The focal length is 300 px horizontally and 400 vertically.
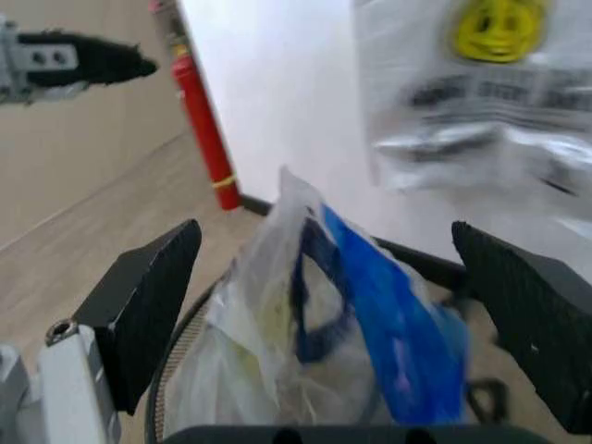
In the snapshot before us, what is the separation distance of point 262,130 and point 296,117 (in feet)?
0.535

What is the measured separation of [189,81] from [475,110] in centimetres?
84.0

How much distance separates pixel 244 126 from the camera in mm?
909

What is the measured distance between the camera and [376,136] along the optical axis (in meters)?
0.465

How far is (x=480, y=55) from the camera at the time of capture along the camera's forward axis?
1.204 feet

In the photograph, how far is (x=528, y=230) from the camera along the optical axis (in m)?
0.434

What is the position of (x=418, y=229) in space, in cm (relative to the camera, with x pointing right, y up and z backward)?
(24.4, -0.8, -58.1)

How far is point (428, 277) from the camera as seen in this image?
60.3 cm

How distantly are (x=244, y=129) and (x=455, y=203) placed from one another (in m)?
0.621

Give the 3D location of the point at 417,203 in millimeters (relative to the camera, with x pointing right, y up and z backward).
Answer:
(232, 30, -556)

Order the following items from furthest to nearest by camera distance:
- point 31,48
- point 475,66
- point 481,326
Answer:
point 481,326
point 475,66
point 31,48

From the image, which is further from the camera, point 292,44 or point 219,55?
point 219,55

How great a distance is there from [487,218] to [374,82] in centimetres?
24.4

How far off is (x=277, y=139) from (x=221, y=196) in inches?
15.64

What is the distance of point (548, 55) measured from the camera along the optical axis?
309 millimetres

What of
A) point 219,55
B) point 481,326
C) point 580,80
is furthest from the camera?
point 219,55

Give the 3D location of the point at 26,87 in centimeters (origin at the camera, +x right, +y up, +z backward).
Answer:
(-15.5, 6.0, -17.3)

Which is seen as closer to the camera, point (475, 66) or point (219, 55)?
point (475, 66)

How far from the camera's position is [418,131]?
437 mm

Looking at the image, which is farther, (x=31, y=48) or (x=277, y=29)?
(x=277, y=29)

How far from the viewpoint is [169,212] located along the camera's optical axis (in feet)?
4.280

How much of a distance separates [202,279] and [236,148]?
0.345 meters

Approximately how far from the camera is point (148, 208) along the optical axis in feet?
4.673
